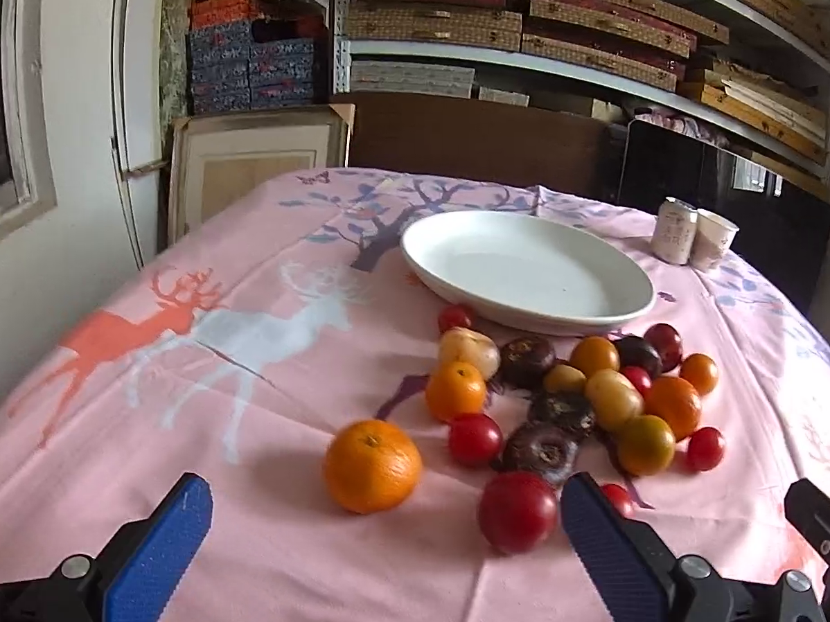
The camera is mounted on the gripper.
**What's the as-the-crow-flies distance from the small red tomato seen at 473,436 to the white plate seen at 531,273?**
26.2 centimeters

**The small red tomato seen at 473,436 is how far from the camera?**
21.8 centimeters

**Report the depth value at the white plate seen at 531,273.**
42.0 centimeters

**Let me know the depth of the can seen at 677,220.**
47.8 centimeters

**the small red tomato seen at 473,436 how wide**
3.0 centimeters

